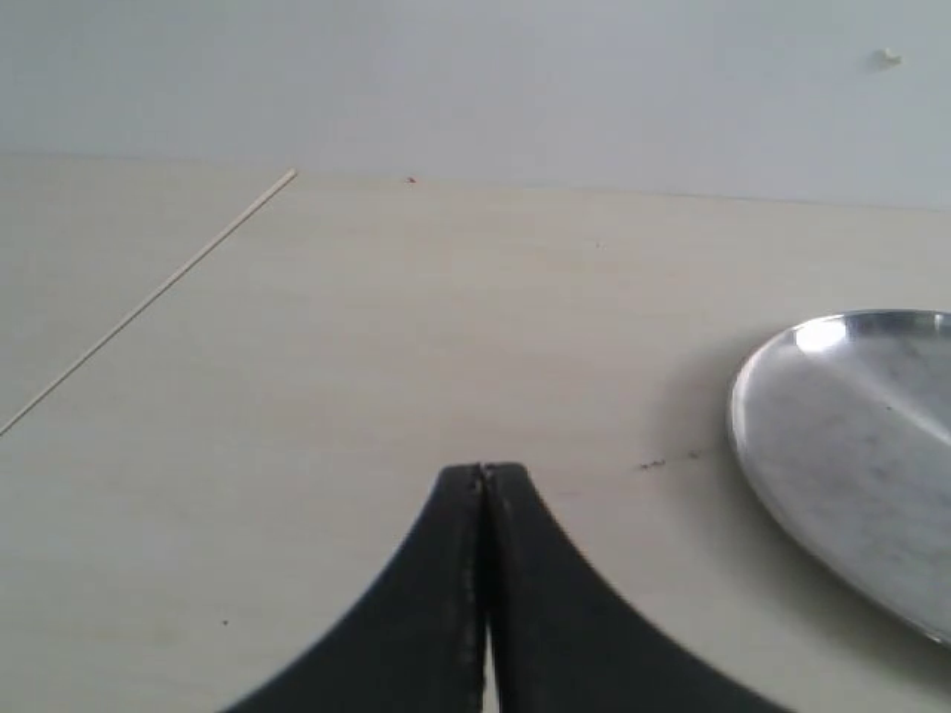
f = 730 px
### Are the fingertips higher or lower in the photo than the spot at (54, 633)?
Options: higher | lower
higher

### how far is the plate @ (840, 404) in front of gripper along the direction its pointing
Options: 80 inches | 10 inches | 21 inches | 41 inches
10 inches

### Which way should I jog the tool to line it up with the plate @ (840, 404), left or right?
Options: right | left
right

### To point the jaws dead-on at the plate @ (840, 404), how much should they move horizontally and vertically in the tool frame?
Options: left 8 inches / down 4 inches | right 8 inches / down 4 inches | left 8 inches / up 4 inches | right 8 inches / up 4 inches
right 8 inches / down 4 inches

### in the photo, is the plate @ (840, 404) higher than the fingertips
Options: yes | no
yes

